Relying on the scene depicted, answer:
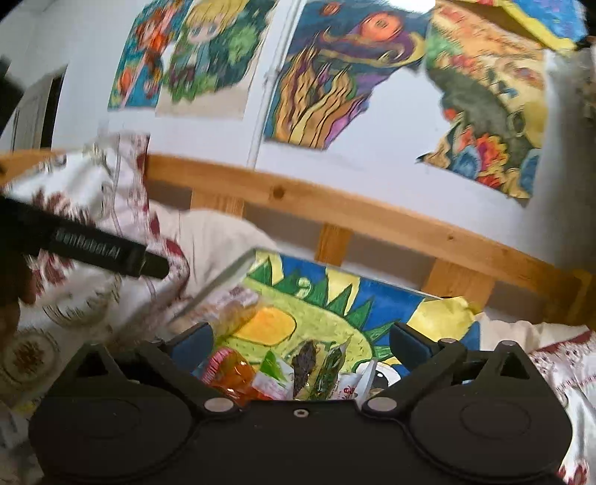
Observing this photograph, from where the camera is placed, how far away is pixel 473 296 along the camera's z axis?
395mm

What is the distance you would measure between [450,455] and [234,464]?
0.039 meters

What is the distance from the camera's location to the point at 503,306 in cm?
39.0

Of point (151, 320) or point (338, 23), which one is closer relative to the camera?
point (151, 320)

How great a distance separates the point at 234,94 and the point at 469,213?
509 mm

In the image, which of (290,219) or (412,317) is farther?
(290,219)

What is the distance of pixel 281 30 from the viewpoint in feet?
1.401

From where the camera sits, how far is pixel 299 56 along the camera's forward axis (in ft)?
1.427

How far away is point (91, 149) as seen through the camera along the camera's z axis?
1.190 ft

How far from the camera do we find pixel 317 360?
11.94 inches

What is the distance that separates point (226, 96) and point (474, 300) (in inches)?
23.91

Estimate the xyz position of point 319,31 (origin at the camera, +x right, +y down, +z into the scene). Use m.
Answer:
(0.035, -0.438, 0.410)

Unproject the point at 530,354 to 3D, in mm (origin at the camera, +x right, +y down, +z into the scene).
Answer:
(292, 124, 251)

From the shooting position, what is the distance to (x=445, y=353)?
78 millimetres

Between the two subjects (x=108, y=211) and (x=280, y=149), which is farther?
(x=280, y=149)

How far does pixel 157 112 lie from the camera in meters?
0.548

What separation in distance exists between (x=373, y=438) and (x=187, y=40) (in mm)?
767

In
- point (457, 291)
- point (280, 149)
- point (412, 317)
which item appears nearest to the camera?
point (412, 317)

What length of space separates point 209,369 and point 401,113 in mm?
484

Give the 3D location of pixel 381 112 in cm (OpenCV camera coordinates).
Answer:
(13.9, -25.5, 43.0)

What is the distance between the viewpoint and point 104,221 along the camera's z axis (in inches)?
14.64

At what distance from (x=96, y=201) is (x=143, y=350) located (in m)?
0.416

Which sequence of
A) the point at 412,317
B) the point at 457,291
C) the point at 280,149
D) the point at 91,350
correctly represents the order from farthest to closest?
the point at 280,149, the point at 457,291, the point at 412,317, the point at 91,350
